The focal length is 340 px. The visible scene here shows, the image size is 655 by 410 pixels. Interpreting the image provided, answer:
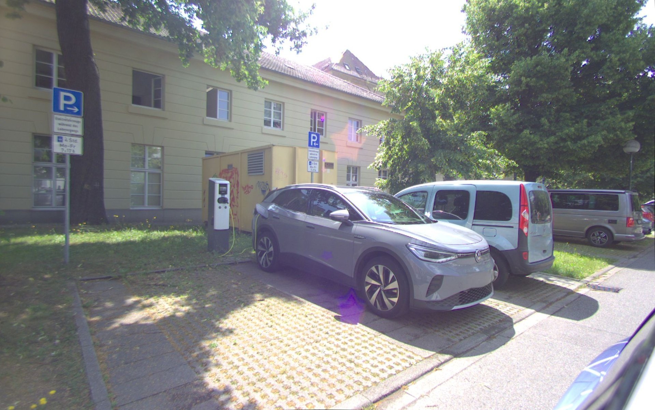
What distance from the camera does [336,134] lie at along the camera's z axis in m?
22.2

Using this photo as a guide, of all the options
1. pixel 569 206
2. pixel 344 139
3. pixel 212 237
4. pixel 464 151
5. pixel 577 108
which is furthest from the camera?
pixel 344 139

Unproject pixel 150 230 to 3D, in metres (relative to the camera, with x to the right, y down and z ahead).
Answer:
(-5.46, 0.90, 10.68)

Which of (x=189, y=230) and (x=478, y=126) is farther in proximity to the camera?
(x=478, y=126)

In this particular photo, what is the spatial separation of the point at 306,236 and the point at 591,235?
38.8 ft

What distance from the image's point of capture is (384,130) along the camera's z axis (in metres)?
11.3

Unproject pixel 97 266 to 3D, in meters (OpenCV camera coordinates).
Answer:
(-3.89, 1.08, 5.82)

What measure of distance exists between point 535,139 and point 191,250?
12.9 meters

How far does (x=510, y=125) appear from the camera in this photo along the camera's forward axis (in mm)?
13556

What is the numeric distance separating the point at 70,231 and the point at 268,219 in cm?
741

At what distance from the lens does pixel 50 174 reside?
13.2 meters

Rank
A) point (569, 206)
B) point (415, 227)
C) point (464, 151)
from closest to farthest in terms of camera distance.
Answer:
1. point (415, 227)
2. point (464, 151)
3. point (569, 206)

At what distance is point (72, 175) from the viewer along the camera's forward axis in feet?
37.7

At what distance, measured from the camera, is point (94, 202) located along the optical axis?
1168 centimetres

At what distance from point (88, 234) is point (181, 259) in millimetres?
4197

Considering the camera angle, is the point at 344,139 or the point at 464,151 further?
the point at 344,139

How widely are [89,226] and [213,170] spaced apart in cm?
433

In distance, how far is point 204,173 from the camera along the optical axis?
1345 cm

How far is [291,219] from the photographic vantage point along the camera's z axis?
5.72 meters

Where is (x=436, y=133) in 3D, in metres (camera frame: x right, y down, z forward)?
(3.68, -2.09, 10.95)

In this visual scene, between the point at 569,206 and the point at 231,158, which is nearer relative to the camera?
the point at 231,158

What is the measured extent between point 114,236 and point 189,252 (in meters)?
2.96

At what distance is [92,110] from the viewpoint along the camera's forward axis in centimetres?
1161
